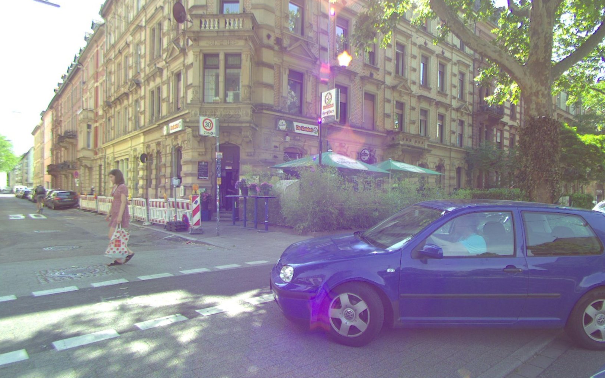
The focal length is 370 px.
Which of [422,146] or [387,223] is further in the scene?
[422,146]

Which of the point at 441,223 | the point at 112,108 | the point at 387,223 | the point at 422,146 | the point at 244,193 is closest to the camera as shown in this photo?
the point at 441,223

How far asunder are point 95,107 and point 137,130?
582 inches

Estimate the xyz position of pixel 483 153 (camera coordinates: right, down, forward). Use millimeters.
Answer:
(15487, -2952, 31397)

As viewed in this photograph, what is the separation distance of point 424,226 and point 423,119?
83.3 feet

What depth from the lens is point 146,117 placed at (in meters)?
23.5

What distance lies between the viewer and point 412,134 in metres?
23.5

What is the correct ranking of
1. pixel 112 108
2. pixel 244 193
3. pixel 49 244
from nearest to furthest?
pixel 49 244
pixel 244 193
pixel 112 108

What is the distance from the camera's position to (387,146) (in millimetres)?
23118

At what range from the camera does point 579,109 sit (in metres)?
51.4

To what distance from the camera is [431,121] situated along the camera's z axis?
88.1 ft

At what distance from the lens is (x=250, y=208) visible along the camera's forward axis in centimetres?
1462

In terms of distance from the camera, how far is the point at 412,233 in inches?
175

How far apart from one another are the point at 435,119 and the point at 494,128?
29.9 feet

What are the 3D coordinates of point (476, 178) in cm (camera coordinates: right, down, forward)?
(1475, -85, 3104)

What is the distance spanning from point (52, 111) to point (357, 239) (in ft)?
238

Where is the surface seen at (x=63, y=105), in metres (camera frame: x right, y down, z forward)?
(-33.91, -11.44, 52.84)

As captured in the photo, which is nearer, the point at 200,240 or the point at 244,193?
the point at 200,240

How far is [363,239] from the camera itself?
4149mm

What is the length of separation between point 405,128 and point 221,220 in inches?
566

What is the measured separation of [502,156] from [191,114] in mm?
23401

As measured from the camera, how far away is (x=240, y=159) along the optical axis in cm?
1728

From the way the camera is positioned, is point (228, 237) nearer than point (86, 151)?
Yes
